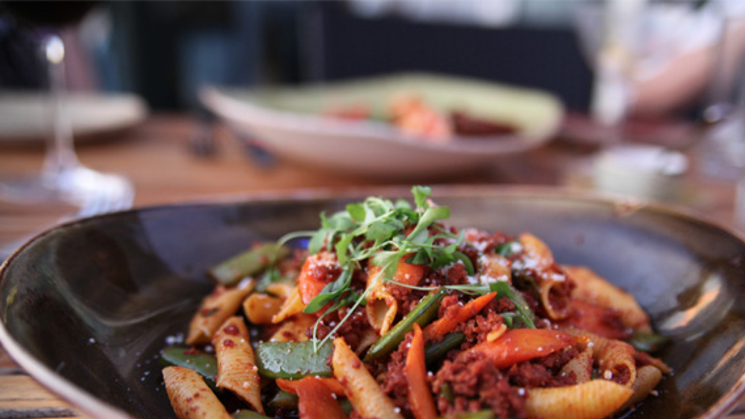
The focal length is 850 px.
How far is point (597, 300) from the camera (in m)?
0.359
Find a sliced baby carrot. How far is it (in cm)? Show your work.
Position in the image: (523, 346)
Opposite edges: (470, 350), (575, 339)
Apparent size = sqrt((575 - 470)**2 + (350 - 339)**2) = 106 px
Physical size ~ 3.6 cm
Depth = focal length * physical size / apparent size = 850 * 3.6 / 106 = 28.9 cm
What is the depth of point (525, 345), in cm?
28.8
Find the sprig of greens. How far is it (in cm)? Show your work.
Position in the image: (390, 246)
Opposite edges: (278, 241), (521, 296)
Apparent size = sqrt((521 - 278)**2 + (296 - 241)**2) = 249 px
Physical size ~ 9.5 cm
Depth = focal length * physical size / apparent size = 850 * 9.5 / 249 = 32.4 cm
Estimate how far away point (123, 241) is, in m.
0.354
